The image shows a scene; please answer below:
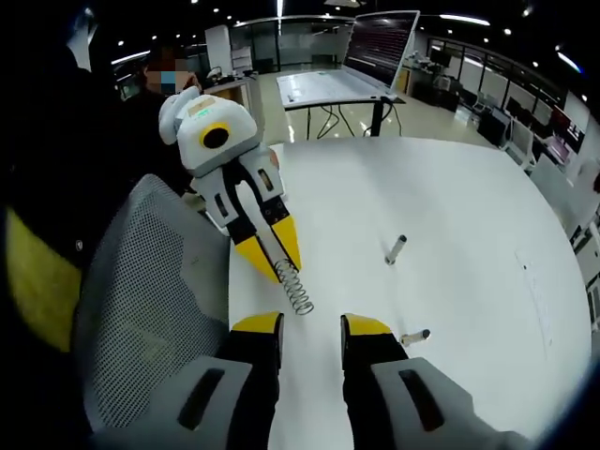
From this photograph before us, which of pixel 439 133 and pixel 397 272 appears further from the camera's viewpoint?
pixel 439 133

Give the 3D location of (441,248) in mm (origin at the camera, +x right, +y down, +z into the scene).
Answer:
(227, 34, 284)

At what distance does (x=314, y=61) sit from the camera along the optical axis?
14.005ft

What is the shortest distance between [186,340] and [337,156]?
0.467 metres

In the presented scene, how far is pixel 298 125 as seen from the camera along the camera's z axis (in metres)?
2.398

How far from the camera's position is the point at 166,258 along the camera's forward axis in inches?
8.05

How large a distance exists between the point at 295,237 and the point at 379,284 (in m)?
0.154

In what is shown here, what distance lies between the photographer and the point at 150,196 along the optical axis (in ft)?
0.614

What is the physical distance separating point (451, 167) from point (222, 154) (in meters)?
0.562

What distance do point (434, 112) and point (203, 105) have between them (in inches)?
188.80

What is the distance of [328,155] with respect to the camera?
17.76 inches

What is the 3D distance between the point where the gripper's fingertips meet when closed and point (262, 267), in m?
0.068

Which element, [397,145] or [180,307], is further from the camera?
[397,145]

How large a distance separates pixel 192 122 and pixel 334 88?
409mm

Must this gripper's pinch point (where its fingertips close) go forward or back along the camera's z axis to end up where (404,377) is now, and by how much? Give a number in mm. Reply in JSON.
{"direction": "back", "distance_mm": 77}

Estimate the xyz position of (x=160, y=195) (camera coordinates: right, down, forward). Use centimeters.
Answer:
(-19.2, -4.4, 20.4)

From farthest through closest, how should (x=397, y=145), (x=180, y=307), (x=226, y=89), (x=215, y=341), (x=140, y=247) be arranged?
(x=226, y=89)
(x=397, y=145)
(x=215, y=341)
(x=180, y=307)
(x=140, y=247)

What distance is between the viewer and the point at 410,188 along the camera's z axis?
1.225 ft

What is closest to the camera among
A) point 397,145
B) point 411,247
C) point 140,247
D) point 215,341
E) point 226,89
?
point 140,247

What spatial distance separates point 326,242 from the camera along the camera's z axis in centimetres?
30.3

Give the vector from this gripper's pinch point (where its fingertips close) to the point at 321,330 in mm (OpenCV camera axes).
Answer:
(12, 65, 99)

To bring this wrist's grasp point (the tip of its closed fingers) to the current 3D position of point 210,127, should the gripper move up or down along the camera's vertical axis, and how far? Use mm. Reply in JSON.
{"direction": "up", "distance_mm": 141}

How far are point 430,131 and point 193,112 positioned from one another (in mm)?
3350

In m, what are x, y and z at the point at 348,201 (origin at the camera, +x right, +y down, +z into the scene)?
(0.073, -0.051, 0.355)

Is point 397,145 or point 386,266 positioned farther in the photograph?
point 397,145

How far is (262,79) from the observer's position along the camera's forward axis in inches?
186.62

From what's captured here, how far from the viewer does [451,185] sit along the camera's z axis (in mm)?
385
